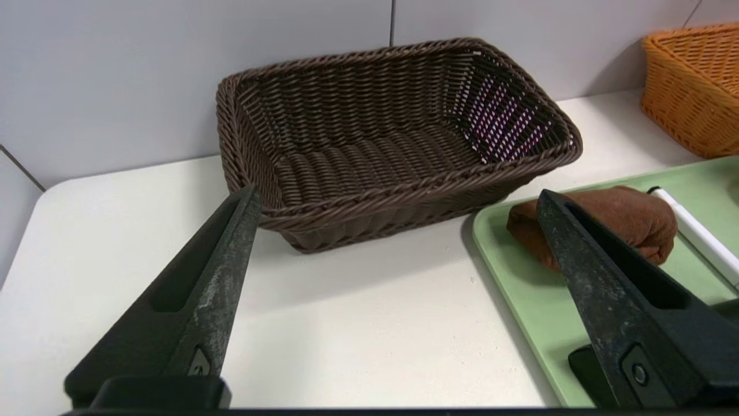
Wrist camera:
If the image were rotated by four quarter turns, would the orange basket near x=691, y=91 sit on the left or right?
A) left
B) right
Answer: B
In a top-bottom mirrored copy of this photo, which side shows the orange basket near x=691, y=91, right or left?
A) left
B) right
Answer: B
